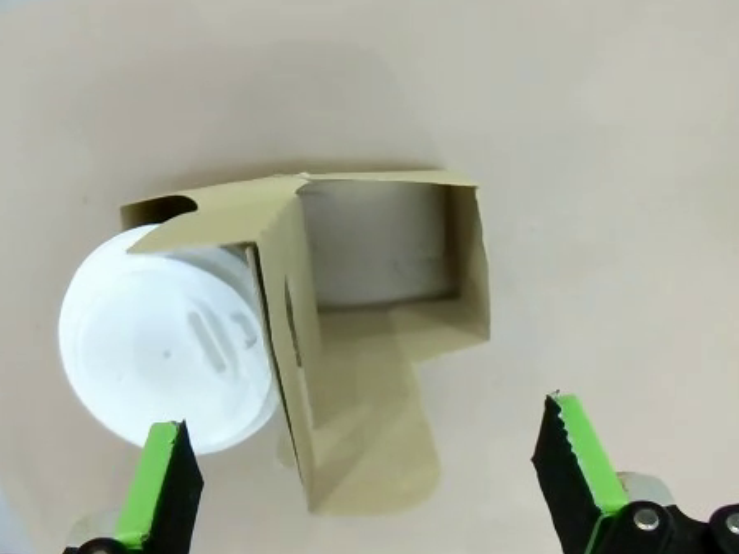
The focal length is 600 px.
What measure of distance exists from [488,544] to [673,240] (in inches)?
10.61

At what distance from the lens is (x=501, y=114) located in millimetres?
368

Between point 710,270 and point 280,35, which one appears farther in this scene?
point 710,270

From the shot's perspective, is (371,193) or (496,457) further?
(496,457)

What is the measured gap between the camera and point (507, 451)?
41.5 cm

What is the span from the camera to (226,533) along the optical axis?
1.361 ft

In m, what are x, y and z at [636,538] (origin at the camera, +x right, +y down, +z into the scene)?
(0.044, 0.043, 0.085)

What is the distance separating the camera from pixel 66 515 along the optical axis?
1.329 feet

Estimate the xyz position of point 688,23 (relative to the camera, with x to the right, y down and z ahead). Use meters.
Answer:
(0.233, -0.181, 0.362)

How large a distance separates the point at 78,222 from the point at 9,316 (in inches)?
3.59

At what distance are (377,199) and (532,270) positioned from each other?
0.11m

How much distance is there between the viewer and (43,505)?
0.40 metres

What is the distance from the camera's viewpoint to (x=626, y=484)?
0.343ft

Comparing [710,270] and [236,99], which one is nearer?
[236,99]

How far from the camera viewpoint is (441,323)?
356 millimetres

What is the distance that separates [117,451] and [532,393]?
302 mm

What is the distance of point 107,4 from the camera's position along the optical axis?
337 mm
